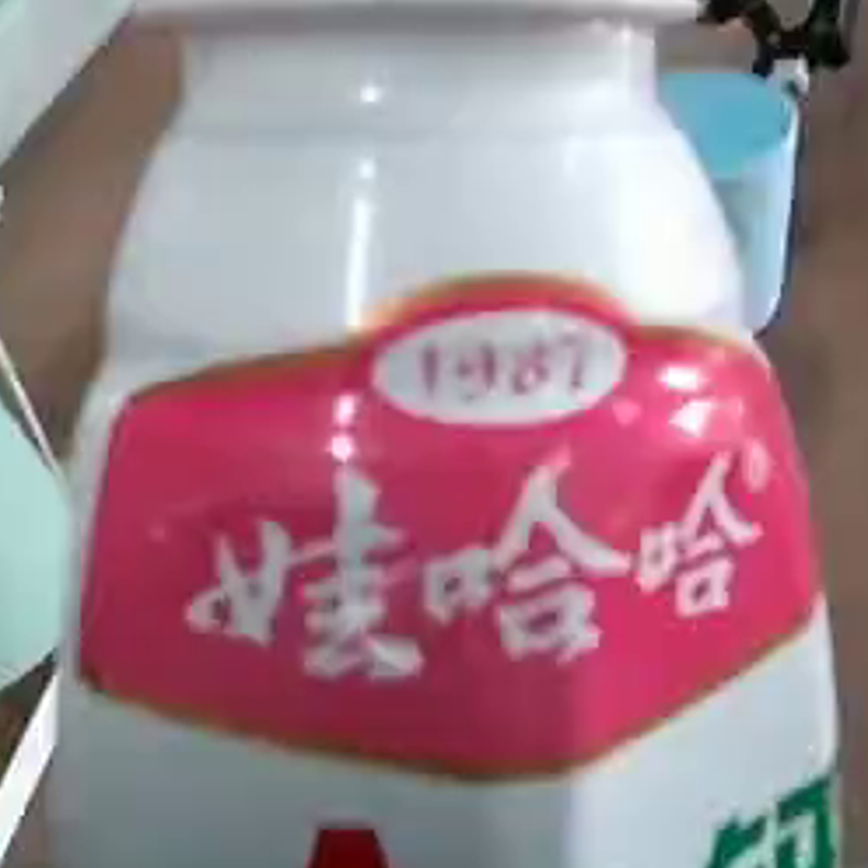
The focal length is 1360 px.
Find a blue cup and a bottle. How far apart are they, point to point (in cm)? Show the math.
Blue cup: pixel (743, 131), depth ≈ 49.6 cm
Bottle: pixel (449, 841), depth ≈ 7.6 cm
Difference in the image plane ≈ 12.4 cm
Depth difference = 49.6 - 7.6 = 42.0 cm
Distance = √(difference in the image plane² + depth difference²) = √(12.4² + 42.0²) = 43.8 cm
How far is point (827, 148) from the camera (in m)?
0.62
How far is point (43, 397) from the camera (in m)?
0.55
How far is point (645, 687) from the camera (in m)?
0.08
